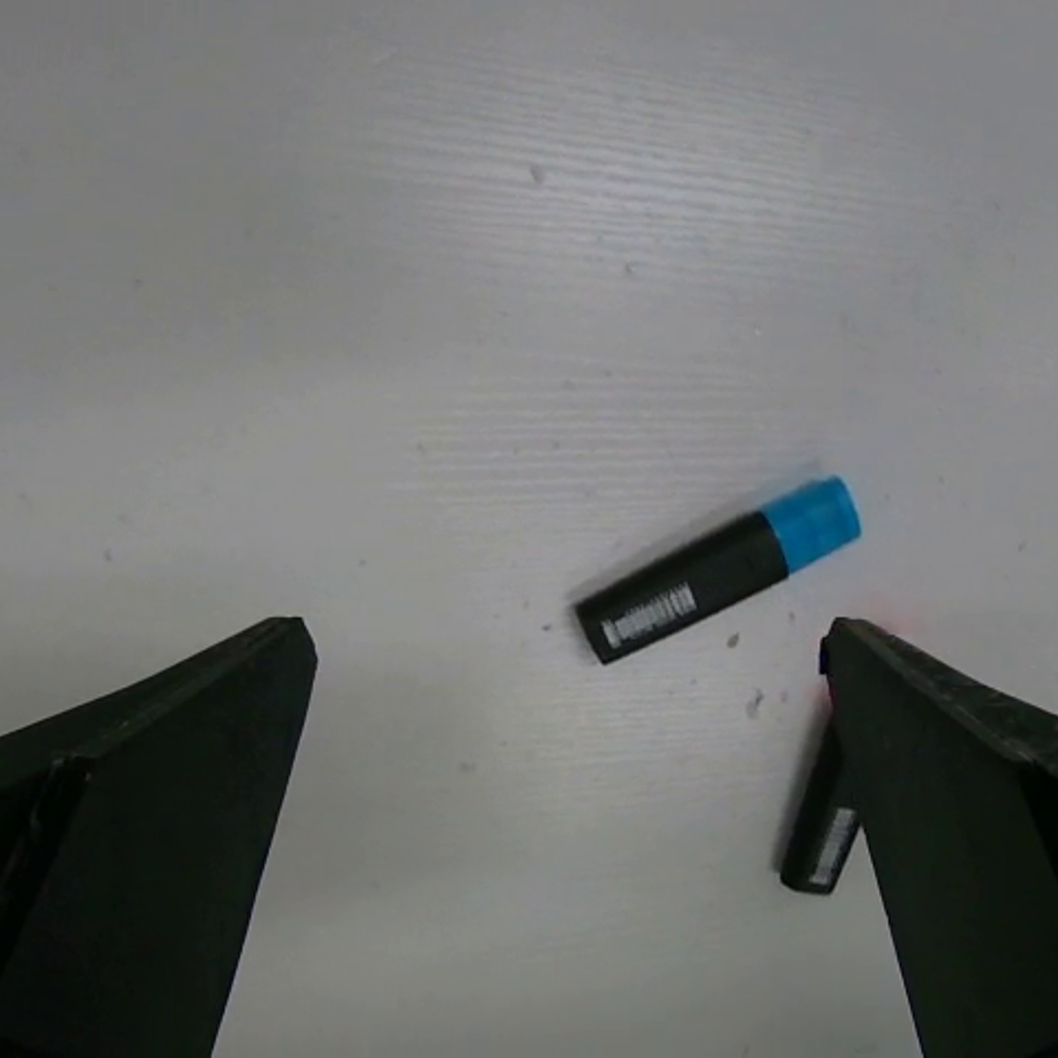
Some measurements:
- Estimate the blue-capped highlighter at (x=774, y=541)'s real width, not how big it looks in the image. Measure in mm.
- 25 mm.
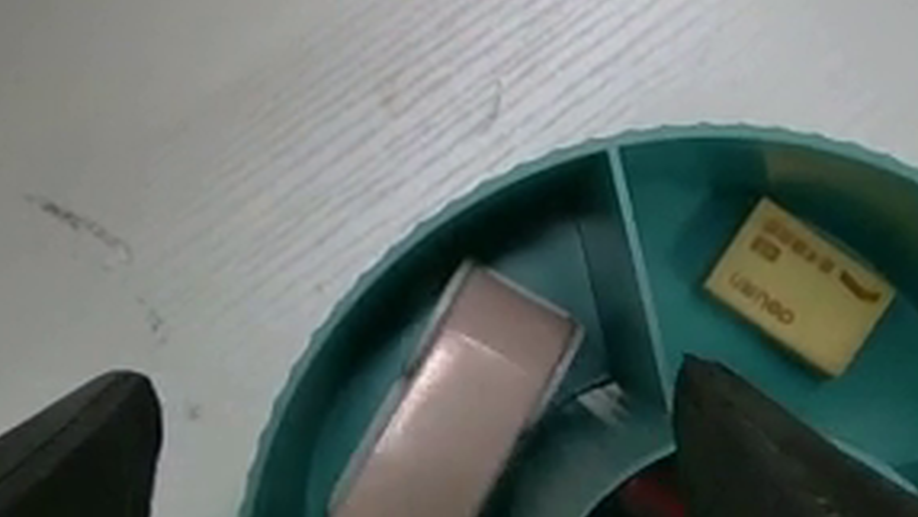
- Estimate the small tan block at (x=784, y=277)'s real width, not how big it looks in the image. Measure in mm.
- 22 mm.
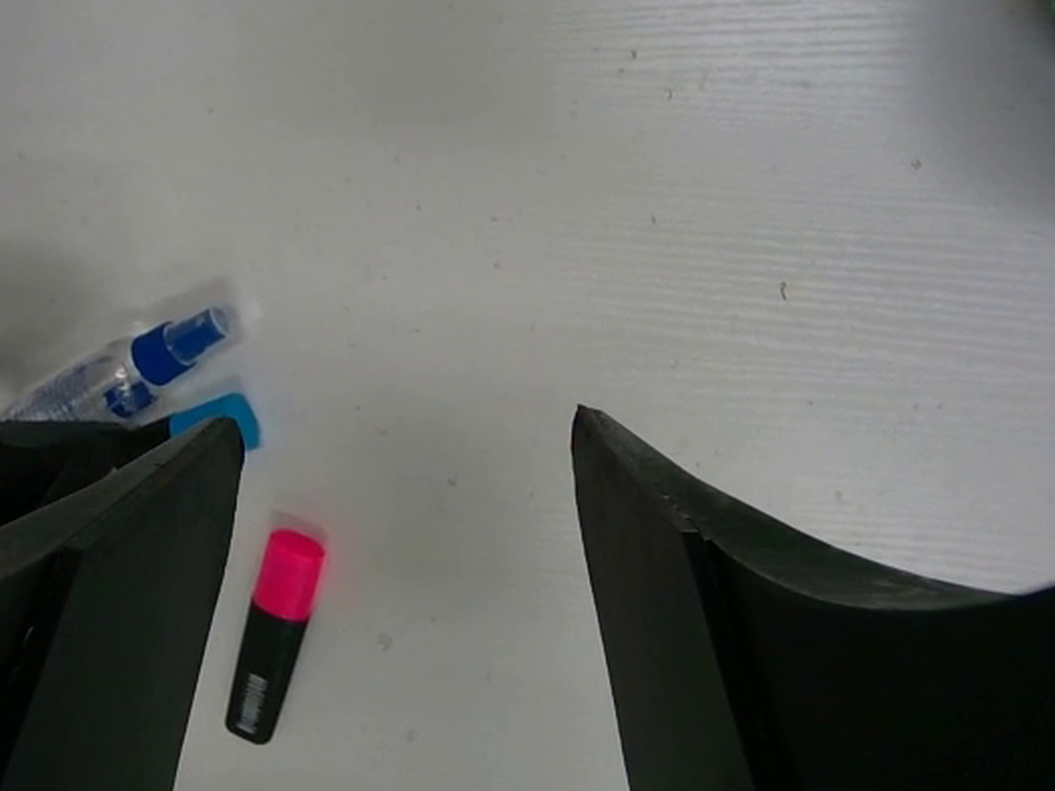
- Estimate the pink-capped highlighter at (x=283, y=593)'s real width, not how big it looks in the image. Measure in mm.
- 25 mm.
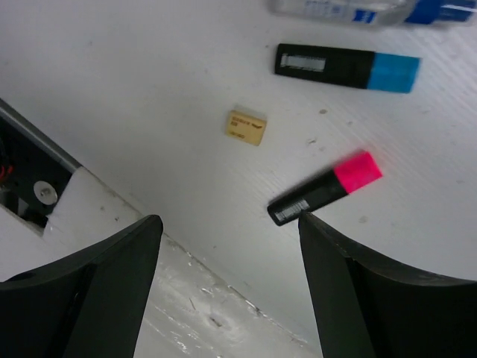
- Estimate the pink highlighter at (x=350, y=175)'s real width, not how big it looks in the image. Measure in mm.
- 25 mm.
